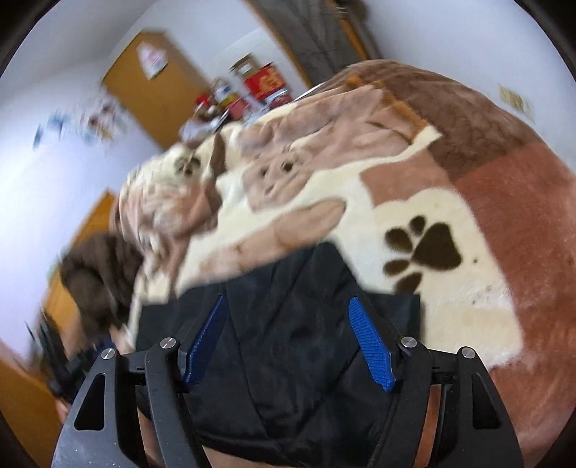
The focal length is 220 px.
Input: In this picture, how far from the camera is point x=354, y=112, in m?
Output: 0.549 m.
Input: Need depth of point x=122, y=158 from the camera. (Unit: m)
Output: 1.643 m.
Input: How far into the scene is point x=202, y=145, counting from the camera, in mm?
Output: 813 mm.
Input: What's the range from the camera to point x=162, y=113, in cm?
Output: 182.3 cm.
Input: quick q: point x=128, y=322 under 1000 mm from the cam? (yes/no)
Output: Yes.
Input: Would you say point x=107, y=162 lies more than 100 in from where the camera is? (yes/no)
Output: No.
